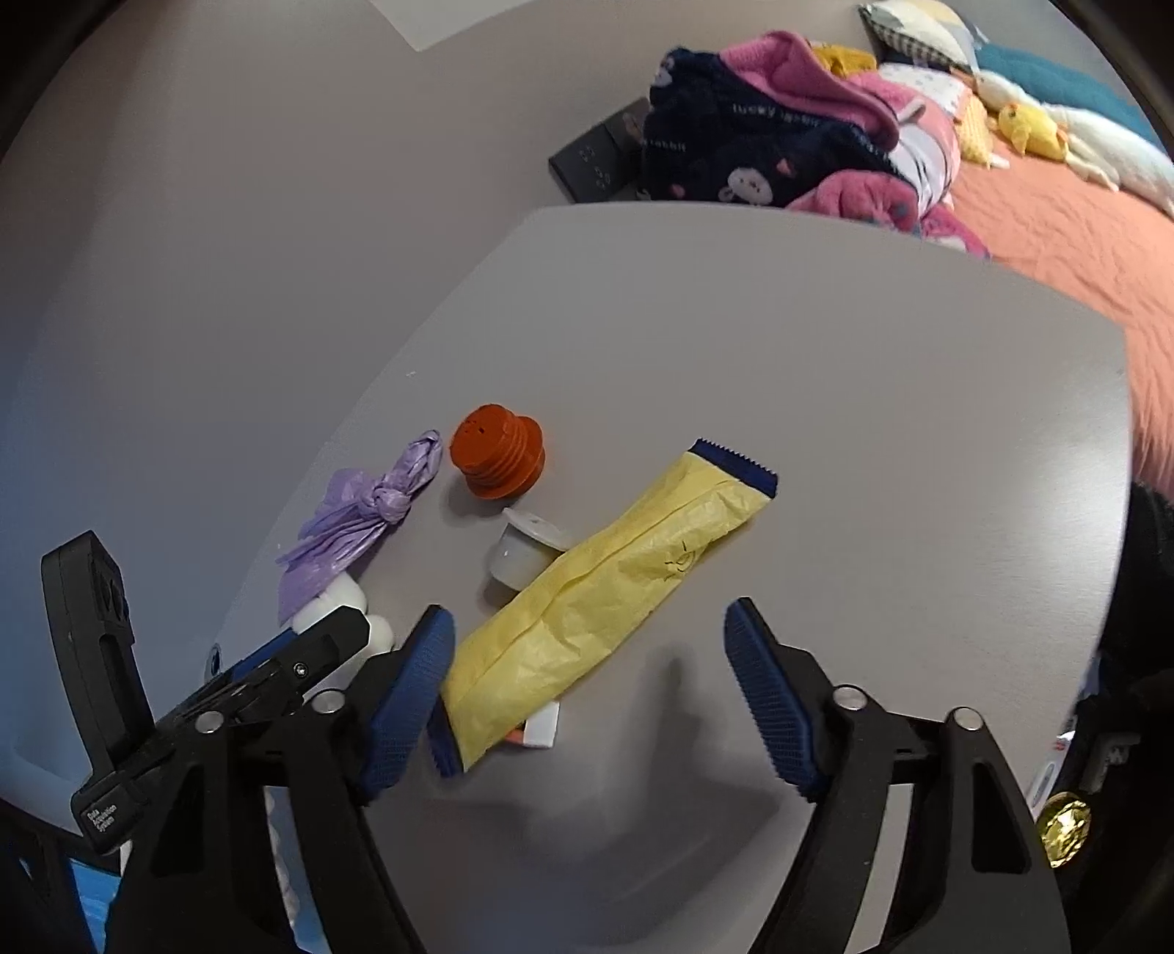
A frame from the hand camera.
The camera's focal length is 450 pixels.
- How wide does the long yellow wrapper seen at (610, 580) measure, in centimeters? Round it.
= 4
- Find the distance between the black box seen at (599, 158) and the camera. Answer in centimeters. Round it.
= 40
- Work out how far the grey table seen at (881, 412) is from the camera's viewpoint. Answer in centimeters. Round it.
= 15
